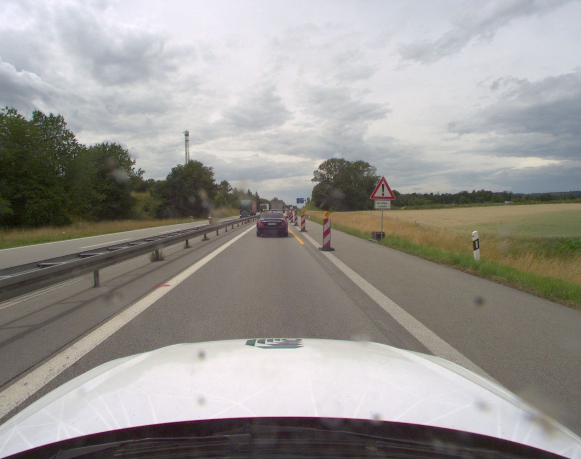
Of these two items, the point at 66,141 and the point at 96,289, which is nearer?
the point at 96,289

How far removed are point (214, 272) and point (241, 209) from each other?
70148mm

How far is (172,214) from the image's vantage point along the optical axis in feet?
239

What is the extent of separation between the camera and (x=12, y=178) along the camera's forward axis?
124 feet

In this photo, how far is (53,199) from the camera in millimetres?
40101

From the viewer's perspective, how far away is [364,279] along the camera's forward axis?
7645 mm

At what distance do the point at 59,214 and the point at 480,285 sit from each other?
47.1 meters

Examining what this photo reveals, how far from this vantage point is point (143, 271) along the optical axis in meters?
9.26

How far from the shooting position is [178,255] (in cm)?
1252

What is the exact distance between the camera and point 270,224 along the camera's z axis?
18.6 metres

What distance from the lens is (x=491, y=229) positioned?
36.5m

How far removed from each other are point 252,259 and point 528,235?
3061 centimetres

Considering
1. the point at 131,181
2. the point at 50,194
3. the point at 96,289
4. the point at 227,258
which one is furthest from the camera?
the point at 131,181

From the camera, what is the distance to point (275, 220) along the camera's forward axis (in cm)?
1838

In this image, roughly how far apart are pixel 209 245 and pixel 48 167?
132ft

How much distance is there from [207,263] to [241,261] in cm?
102

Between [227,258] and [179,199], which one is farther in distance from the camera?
[179,199]

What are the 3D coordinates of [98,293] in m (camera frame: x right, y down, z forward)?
(-3.81, 1.25, 6.66)

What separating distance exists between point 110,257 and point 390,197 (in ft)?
39.6

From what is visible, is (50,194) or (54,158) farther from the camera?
(54,158)

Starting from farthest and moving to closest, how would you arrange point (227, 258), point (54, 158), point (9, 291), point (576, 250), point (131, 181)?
point (131, 181), point (54, 158), point (576, 250), point (227, 258), point (9, 291)

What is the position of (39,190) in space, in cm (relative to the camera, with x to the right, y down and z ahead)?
(-3180, -488, 4117)

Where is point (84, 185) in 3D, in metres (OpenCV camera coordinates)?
(-31.09, -6.55, 49.46)
